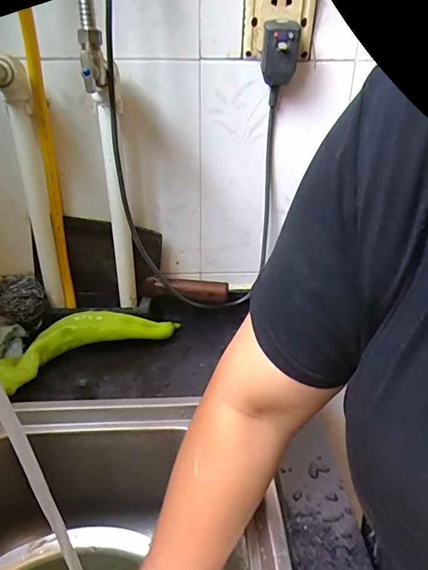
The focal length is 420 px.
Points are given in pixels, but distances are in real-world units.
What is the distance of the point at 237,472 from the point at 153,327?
299 millimetres

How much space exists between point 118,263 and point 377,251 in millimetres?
438

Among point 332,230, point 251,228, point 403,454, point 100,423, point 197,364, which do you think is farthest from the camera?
point 251,228

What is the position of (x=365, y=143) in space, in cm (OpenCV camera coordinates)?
(8.2, -7.7, 22.9)

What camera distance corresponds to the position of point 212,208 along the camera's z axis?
0.620 meters

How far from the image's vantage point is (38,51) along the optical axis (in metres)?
0.485

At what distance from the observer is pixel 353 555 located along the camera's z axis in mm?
357

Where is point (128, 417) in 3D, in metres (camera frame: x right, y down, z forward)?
(-0.100, 0.156, 0.497)

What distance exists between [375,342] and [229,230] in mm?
416

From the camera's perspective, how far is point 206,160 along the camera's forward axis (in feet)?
1.930

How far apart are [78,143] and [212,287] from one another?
272 millimetres

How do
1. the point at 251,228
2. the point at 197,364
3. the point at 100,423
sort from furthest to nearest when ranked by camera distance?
the point at 251,228
the point at 197,364
the point at 100,423

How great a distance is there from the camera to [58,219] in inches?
23.55

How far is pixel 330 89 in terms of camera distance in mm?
559

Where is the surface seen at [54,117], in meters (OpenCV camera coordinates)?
(-0.203, -0.214, 0.539)

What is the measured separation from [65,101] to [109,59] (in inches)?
4.39

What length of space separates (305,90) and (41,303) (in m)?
0.458

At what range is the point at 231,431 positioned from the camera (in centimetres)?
34.2

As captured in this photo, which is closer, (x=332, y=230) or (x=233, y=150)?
(x=332, y=230)

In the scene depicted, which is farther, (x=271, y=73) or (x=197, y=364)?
(x=197, y=364)

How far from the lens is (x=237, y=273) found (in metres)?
0.662

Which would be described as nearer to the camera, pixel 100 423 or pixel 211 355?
pixel 100 423

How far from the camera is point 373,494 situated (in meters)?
0.220
